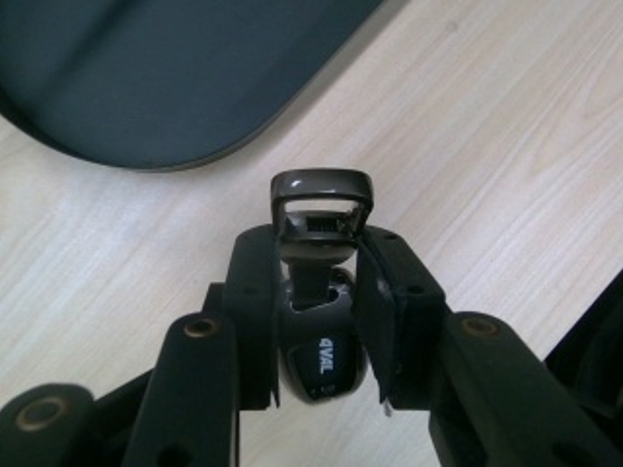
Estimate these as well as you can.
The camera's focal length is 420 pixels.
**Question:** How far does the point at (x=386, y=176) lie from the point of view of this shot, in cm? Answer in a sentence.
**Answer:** In camera coordinates, the point at (x=386, y=176) has a depth of 21 centimeters.

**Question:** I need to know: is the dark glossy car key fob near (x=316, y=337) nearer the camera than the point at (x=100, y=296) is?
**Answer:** yes

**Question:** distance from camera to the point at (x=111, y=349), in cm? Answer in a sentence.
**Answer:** From where the picture was taken, the point at (x=111, y=349) is about 19 centimeters away.

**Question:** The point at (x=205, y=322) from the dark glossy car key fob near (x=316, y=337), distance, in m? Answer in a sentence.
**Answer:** In the real scene, the point at (x=205, y=322) and the dark glossy car key fob near (x=316, y=337) are separated by 0.03 meters, point to point.

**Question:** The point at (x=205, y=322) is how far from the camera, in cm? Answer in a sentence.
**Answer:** Along the camera's viewing axis, the point at (x=205, y=322) is 7 centimeters out.

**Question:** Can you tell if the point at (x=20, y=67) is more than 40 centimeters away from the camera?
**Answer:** no

